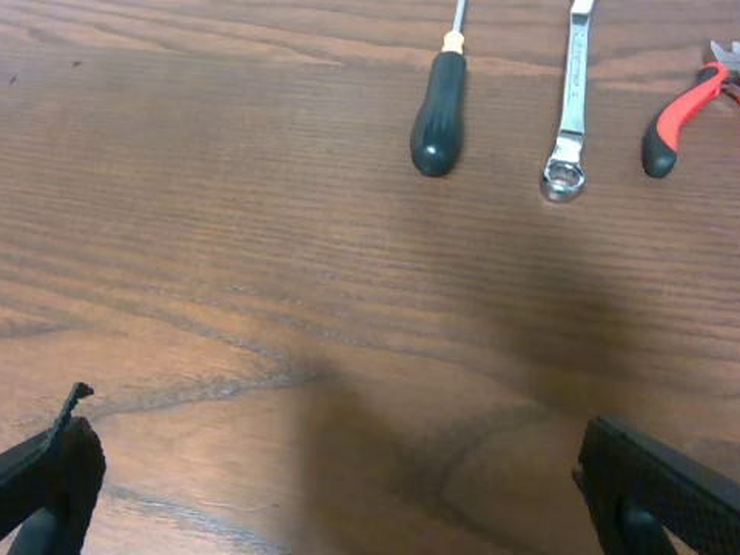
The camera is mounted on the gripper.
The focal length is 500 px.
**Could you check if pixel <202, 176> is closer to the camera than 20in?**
Yes.

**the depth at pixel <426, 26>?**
Roughly 11.8in.

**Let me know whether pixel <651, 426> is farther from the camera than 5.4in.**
Yes.

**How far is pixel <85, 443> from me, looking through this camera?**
Roughly 3.4in.

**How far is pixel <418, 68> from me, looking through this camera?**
Roughly 11.1in.

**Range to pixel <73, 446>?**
Roughly 3.2in.

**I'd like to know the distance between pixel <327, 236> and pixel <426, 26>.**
Roughly 6.3in.

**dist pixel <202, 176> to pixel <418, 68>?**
Roughly 5.3in.

